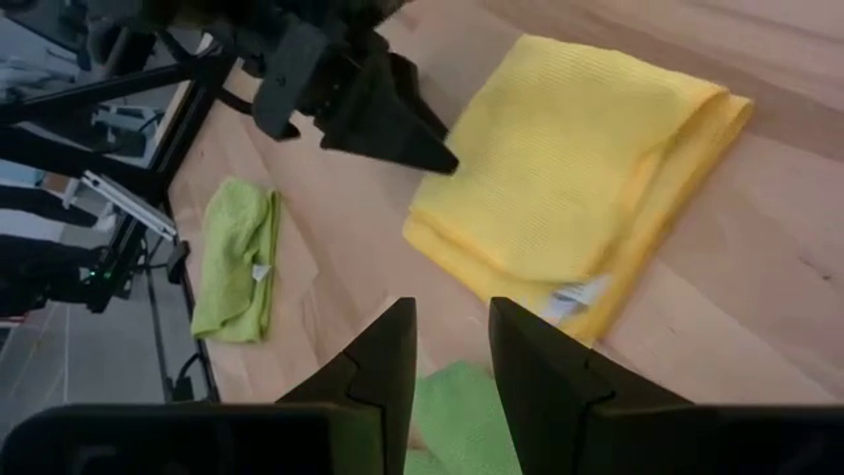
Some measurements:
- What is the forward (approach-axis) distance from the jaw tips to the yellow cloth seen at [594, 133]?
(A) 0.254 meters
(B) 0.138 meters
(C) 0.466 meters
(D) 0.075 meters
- (B) 0.138 meters
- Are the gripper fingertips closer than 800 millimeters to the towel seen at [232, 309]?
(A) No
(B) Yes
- (B) Yes
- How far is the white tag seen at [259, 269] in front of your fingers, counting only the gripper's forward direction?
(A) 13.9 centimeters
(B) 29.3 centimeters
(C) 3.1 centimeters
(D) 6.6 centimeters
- (B) 29.3 centimeters
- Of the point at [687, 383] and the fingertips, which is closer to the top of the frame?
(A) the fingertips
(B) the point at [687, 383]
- (A) the fingertips
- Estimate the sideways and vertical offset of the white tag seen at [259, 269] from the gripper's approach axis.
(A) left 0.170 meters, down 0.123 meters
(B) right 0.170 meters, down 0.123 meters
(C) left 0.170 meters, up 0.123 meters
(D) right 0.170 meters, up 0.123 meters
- (A) left 0.170 meters, down 0.123 meters
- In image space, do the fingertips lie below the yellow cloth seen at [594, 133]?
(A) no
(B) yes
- (B) yes
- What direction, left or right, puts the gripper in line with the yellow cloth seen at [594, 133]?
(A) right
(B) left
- (A) right
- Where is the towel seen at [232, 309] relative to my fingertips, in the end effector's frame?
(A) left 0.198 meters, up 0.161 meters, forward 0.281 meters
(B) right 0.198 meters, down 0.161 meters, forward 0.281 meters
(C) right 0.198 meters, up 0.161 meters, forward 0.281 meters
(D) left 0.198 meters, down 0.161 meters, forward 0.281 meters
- (D) left 0.198 meters, down 0.161 meters, forward 0.281 meters
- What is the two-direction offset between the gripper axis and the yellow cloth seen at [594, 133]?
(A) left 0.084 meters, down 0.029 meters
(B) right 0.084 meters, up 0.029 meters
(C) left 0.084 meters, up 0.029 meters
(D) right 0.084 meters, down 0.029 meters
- (B) right 0.084 meters, up 0.029 meters
